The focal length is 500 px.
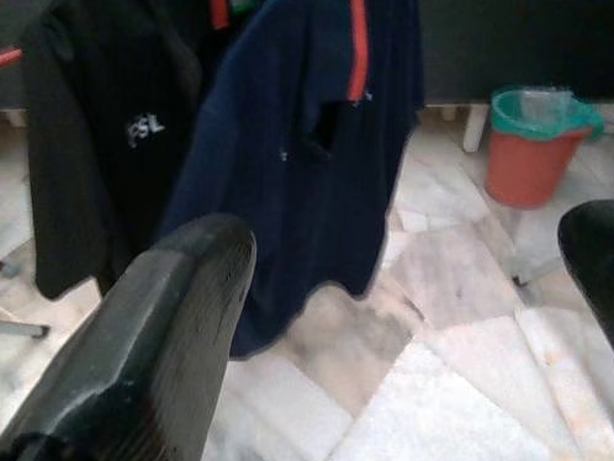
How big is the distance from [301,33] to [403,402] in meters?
0.72

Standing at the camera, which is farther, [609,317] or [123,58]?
[123,58]

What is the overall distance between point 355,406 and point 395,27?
666mm

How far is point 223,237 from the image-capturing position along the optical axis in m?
0.09

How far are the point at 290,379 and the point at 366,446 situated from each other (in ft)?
0.66

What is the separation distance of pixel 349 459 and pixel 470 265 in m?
0.61

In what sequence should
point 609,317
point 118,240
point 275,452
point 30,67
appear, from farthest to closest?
point 275,452, point 118,240, point 30,67, point 609,317

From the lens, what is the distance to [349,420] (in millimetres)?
897

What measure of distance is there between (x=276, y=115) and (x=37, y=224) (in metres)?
0.22

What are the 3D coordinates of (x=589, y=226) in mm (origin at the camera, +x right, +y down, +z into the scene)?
(52, -1, 88)

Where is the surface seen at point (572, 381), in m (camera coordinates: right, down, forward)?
(0.534, 0.303, 0.953)

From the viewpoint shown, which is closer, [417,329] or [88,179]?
[88,179]

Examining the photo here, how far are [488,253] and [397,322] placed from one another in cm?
36.8

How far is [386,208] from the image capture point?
0.75 metres

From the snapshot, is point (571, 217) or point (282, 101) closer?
point (571, 217)

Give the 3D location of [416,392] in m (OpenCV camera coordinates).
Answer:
(0.212, 0.315, 0.941)

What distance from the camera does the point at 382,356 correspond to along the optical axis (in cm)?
101.4

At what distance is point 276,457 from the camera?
84.7 cm

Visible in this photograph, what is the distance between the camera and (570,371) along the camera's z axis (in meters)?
0.97

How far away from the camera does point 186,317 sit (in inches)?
2.66

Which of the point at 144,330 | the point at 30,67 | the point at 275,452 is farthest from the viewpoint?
the point at 275,452

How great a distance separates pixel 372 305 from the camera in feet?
3.73

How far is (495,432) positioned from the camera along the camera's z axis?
0.87 m
